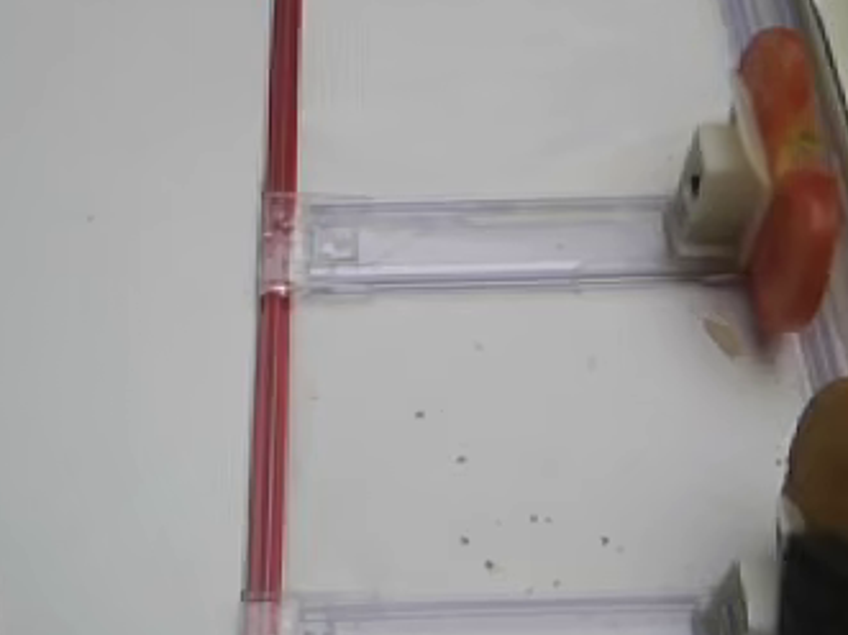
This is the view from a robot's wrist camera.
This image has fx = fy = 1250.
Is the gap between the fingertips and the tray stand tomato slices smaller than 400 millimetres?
yes
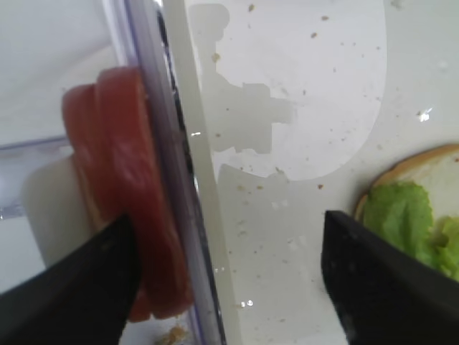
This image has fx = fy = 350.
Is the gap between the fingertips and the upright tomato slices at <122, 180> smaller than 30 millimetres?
no
